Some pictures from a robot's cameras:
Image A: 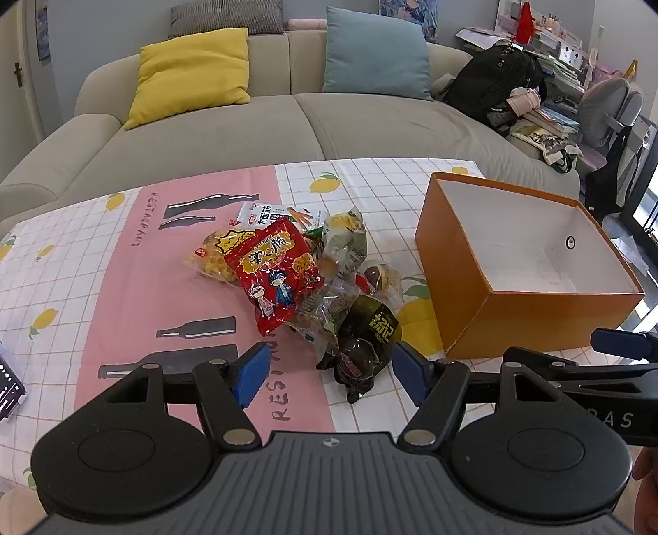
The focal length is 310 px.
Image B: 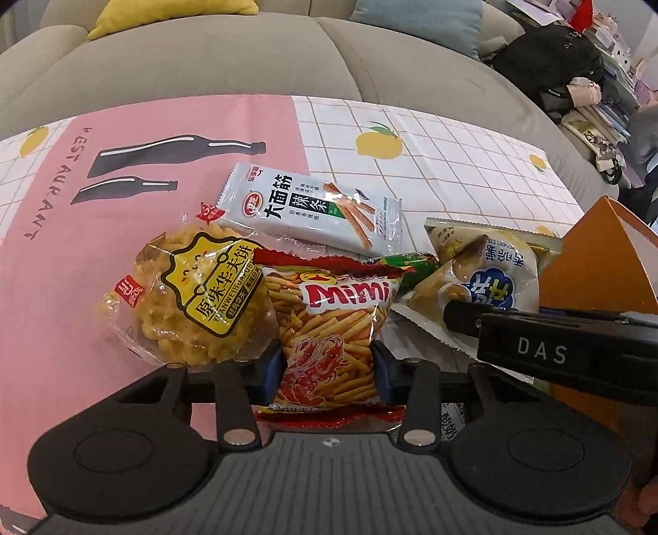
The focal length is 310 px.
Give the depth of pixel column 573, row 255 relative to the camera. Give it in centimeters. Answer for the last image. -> 18.9 centimetres or so.
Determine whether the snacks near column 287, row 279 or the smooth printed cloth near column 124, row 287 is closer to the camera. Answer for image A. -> The closer one is the snacks.
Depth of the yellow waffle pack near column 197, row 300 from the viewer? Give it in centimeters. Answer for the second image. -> 14.1 centimetres or so.
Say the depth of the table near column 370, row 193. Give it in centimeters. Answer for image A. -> The depth is 54.5 centimetres.
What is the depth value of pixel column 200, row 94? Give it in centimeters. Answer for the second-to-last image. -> Looks like 81.6 centimetres.
